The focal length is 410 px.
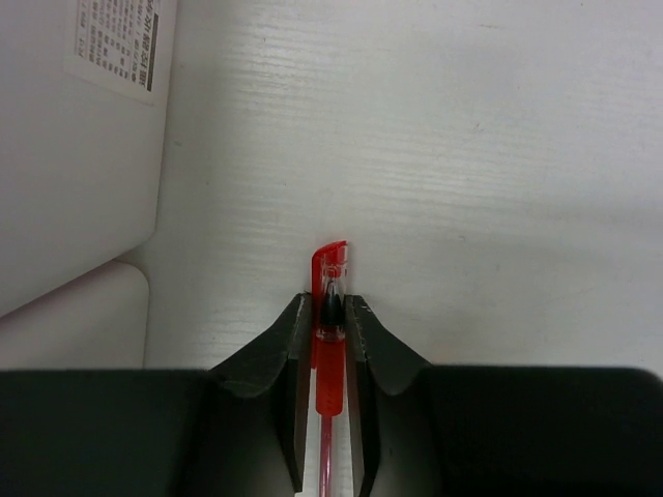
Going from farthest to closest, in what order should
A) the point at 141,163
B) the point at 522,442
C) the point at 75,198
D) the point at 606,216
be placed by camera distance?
the point at 606,216, the point at 141,163, the point at 75,198, the point at 522,442

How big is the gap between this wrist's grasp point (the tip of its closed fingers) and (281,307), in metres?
0.018

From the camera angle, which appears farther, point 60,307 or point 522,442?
point 60,307

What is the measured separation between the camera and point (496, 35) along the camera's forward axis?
0.446 feet

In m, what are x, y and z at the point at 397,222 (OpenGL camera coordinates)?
(0.025, 0.009, -0.147)

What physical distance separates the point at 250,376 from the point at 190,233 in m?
0.085

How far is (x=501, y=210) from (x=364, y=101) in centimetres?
6.3

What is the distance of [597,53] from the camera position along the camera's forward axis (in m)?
0.137

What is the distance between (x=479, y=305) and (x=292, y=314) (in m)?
0.076

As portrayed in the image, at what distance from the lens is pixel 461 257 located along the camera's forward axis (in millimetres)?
150

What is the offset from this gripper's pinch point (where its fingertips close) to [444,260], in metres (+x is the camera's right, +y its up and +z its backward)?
(0.043, 0.016, -0.001)

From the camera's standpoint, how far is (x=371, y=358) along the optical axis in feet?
0.281

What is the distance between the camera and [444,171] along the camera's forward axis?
5.68 inches

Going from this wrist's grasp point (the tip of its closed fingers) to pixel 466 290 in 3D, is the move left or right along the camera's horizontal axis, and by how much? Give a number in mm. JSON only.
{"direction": "right", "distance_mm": 52}

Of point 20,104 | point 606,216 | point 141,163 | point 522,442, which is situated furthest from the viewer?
point 606,216

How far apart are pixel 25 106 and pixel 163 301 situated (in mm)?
93

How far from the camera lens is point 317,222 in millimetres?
147

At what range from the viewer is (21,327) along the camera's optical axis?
8.5 cm

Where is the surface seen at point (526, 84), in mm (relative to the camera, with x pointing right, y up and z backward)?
(68, 56, -139)

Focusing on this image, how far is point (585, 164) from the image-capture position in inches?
5.69

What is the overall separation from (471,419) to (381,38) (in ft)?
0.438

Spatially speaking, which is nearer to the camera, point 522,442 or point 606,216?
point 522,442

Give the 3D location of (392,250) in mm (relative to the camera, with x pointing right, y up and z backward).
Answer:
(23, -1, -149)

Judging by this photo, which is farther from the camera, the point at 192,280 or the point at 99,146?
the point at 192,280

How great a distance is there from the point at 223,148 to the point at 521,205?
108 mm

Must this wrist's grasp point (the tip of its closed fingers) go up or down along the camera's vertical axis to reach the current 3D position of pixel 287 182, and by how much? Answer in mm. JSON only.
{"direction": "up", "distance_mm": 43}

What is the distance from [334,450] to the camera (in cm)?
16.4
